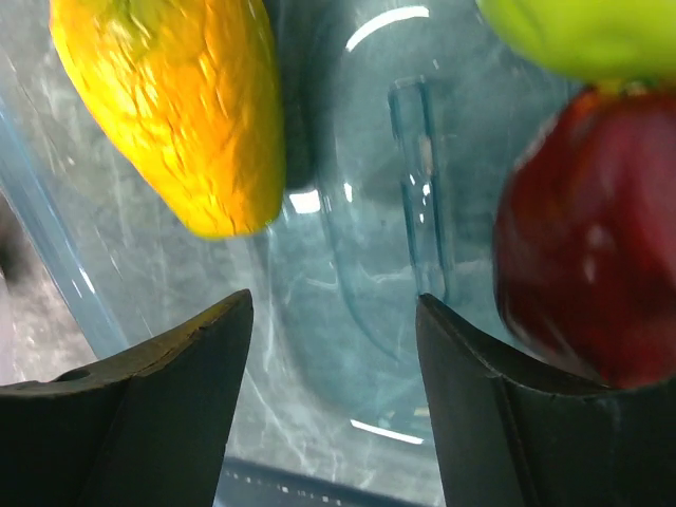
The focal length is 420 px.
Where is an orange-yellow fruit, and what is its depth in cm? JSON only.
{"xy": [174, 76], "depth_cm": 11.6}
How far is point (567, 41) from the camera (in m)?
0.08
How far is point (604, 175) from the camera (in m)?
0.09
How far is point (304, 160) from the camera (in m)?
0.18
